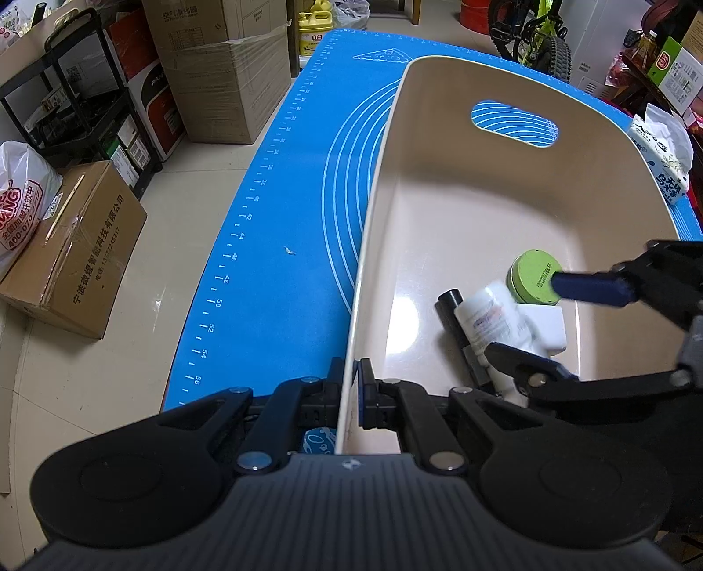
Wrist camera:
Comparing the tiled floor at (184, 211) with the round green tin at (535, 276), the object at greater depth is the tiled floor.
In camera coordinates, the beige plastic tub at (439, 131) has a depth of 9.9in.
The round green tin at (535, 276) and the blue silicone baking mat at (286, 245) sit about 8.0in from each other.
The segment joining the tiled floor at (184, 211) and the yellow jug at (314, 22) has a length of 37.6in.
